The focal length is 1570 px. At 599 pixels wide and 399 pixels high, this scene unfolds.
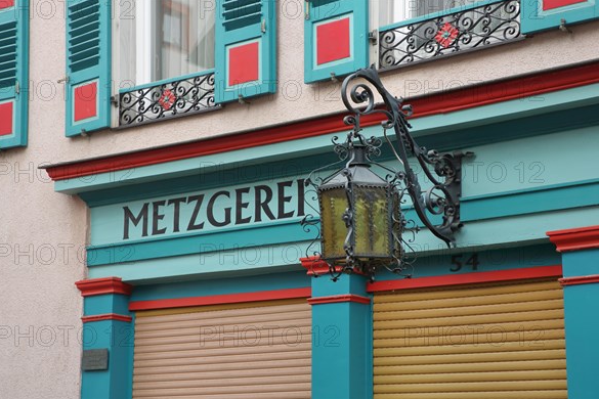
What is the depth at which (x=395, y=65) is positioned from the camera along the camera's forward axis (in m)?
12.4

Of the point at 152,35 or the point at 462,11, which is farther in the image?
the point at 152,35

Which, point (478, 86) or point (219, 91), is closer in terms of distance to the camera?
point (478, 86)

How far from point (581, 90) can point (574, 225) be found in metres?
0.95

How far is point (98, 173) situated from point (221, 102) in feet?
4.98

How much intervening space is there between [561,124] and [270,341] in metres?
3.56

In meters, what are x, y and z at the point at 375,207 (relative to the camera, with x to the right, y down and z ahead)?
(0.47, 0.05, 9.70)

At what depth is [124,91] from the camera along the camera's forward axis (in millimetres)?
14819

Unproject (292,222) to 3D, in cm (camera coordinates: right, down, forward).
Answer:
(-6, 19, 1310)

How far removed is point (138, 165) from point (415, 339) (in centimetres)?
326

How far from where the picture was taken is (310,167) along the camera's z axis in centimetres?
1306

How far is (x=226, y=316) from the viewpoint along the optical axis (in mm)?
13942

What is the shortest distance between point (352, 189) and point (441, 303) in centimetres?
288

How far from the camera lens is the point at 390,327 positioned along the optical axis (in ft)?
41.2

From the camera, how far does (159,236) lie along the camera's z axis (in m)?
14.2

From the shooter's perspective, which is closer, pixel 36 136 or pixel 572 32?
pixel 572 32

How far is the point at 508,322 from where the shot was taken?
11.7m

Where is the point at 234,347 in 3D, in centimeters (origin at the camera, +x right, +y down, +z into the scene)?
(-57, 130, 1377)

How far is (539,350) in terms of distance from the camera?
11437 millimetres

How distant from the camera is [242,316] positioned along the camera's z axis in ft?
45.4

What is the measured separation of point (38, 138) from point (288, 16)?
3.38m
